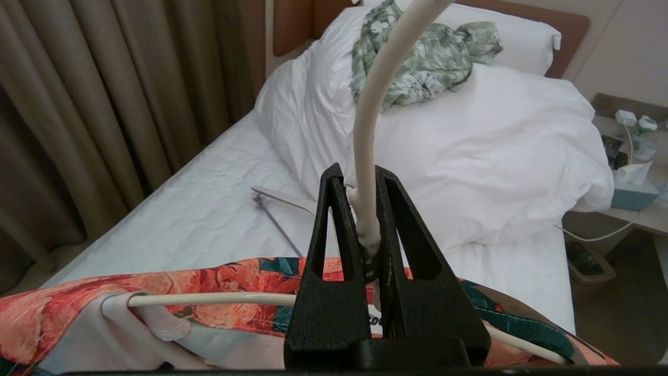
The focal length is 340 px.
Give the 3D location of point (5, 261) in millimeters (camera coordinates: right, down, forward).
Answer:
(-1265, 280, 1260)

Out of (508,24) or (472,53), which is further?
(508,24)

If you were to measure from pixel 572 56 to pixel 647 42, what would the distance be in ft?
0.747

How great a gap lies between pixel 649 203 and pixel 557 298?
0.691 m

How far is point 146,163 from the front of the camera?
59.87 inches

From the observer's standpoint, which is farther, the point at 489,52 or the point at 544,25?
the point at 544,25

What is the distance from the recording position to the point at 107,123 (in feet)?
4.366

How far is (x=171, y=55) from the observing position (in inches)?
59.88

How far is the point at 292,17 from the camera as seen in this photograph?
1358mm

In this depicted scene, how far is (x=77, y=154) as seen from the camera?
124.3cm

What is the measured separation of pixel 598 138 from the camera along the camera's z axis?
1030mm

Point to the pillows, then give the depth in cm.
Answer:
(469, 131), 86.1 cm

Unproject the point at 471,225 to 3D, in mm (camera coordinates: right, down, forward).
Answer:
(351, 98, 877)

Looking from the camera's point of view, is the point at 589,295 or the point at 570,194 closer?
the point at 570,194

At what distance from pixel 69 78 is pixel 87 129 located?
19.9cm

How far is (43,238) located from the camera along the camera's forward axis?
1354 mm

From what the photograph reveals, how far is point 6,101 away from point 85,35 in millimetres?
343

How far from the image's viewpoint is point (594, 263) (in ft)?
4.342
